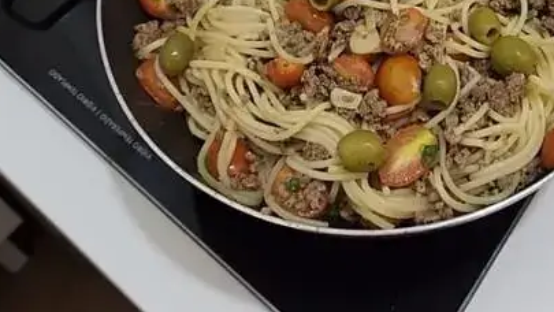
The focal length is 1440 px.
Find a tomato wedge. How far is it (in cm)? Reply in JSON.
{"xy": [408, 156], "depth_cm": 67.6}
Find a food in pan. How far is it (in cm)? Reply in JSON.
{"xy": [383, 11], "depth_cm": 72.1}
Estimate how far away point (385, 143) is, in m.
0.689
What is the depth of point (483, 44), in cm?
71.1
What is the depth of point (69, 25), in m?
0.763
